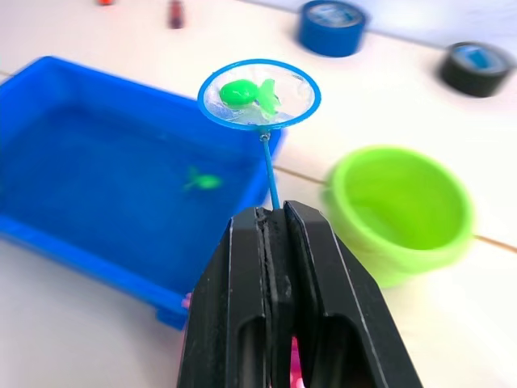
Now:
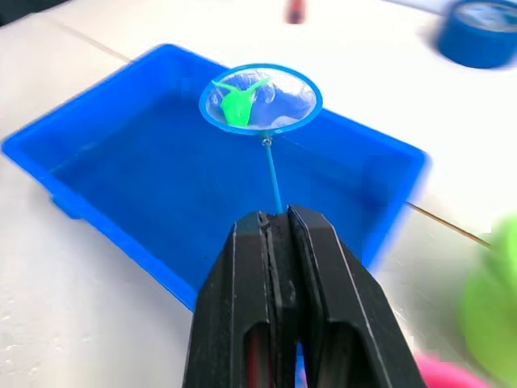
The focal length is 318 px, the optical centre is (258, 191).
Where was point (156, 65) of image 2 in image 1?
[39, 78]
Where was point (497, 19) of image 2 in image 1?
[341, 17]
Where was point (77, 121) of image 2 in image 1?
out of view
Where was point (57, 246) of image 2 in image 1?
out of view
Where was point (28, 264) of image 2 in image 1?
out of view
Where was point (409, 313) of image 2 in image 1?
hidden
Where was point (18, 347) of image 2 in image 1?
out of view
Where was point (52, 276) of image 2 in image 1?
out of view
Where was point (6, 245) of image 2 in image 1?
out of view
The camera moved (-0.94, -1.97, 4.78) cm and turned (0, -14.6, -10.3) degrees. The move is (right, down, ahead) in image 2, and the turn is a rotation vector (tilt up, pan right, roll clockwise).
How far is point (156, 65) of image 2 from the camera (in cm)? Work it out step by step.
In image 1: (39, 78)
Lens distortion: small
With the camera's turn undone = (39, 78) rotated by (0, 14.6, 10.3) degrees = (162, 65)
Parallax in x = 162 - 156 = 6 px, too small to triangulate
Depth ≈ 34.6 cm
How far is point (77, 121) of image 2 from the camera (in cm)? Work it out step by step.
In image 1: out of view, so can't triangulate
Depth ≈ 30.7 cm
